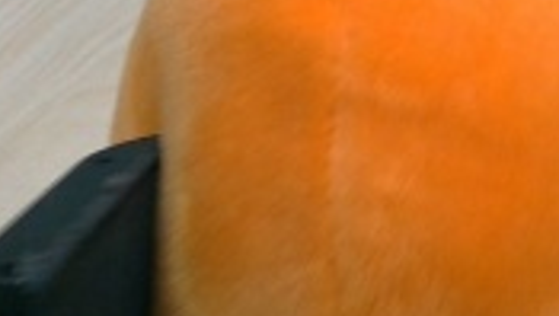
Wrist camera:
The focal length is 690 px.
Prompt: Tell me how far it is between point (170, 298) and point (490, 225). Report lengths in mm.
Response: The distance is about 36 millimeters.

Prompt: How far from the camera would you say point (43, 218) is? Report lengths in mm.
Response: Roughly 73 millimeters.

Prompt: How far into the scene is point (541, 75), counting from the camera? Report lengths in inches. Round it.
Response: Close to 3 inches.

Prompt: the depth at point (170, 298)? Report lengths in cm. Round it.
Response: It's 8 centimeters away.

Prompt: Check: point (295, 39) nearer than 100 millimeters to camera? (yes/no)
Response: yes

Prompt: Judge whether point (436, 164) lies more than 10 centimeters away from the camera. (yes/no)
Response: no

